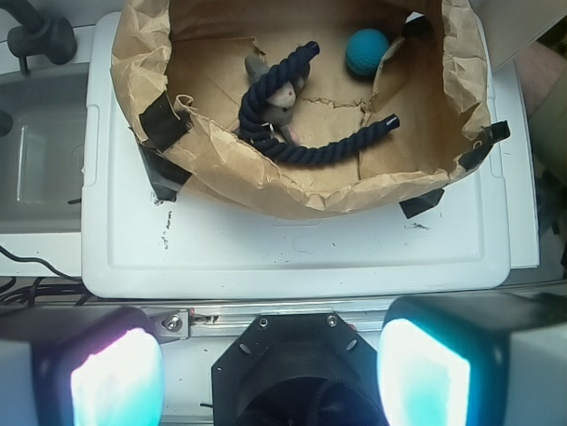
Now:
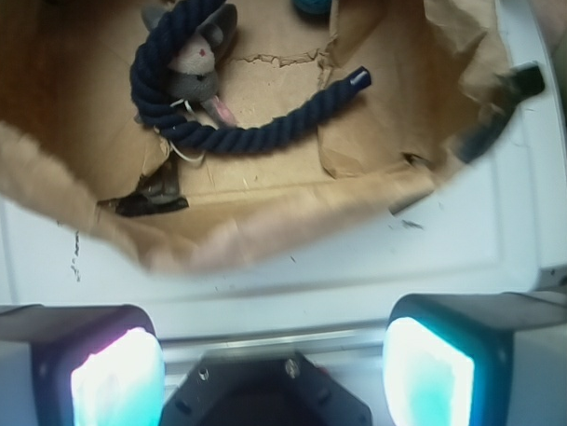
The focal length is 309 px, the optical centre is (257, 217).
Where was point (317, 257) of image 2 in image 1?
[351, 244]
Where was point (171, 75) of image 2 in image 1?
[266, 106]
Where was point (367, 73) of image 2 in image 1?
[397, 118]
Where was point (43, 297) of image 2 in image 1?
[134, 260]
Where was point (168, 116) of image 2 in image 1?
[260, 133]
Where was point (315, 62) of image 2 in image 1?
[358, 108]
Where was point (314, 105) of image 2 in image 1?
[360, 136]
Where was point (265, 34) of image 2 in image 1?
[325, 84]
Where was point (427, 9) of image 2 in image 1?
[445, 86]
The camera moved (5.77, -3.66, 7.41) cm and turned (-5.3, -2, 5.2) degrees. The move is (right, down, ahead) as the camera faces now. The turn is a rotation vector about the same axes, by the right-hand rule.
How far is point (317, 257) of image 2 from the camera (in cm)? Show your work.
Match in image 1: (351, 244)
Lens distortion: small
With the camera's turn undone = (351, 244) rotated by (5.3, 2, -5.2) degrees = (363, 206)
Shift in y = 206 − 257 = -51 px
Pixels from centre = 206 − 217 = -11 px
Depth = (focal length × move down − pixels from centre × move ahead) / shift = (309 × (-3.66) − (-11) × 7.41) / (-51) = (-1130.94 − (-81.51)) / (-51) = -1049.43 / (-51) = 20.6 cm
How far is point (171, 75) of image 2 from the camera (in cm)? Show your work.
Match in image 1: (266, 106)
Lens distortion: small
With the camera's turn undone = (266, 106) rotated by (5.3, 2, -5.2) degrees = (266, 72)
Shift in x = 266 − 171 = 95 px
Pixels from centre = 266 − 257 = 9 px
Depth = (focal length × move right − pixels from centre × move ahead) / shift = (309 × 5.77 − 9 × 7.41) / 95 = (1782.93 − 66.69) / 95 = 1716.24 / 95 = 18.1 cm
